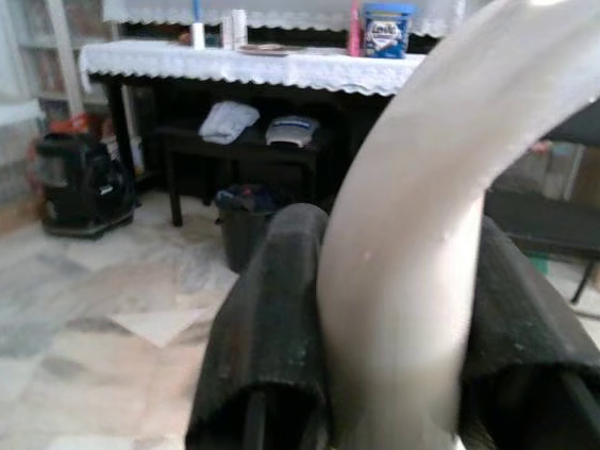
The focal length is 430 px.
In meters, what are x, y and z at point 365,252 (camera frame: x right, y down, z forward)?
(0.011, 0.005, 0.073)

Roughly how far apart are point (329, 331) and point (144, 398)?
112.5cm

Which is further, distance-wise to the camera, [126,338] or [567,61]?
[126,338]

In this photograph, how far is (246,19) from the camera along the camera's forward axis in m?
1.621

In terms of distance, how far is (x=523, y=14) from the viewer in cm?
7.1

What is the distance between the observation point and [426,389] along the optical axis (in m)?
0.063

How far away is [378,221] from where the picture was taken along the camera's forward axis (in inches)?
3.04

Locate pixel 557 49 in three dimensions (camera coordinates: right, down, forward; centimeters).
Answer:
(4.1, -2.8, 6.6)

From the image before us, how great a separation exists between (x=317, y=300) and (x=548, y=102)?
50 mm

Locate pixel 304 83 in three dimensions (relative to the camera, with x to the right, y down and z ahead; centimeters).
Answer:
(1.8, -49.5, 150.0)

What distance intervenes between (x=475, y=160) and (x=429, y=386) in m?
0.038

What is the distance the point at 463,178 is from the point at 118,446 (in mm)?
1082

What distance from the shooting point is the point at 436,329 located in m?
0.062

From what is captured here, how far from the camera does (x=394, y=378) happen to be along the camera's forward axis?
0.205 feet

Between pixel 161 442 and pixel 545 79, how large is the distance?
107.1 cm

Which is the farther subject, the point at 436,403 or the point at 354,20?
the point at 354,20

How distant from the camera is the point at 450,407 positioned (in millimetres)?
65

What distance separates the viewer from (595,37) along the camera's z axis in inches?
2.55

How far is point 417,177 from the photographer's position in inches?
2.99

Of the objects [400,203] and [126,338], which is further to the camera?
[126,338]
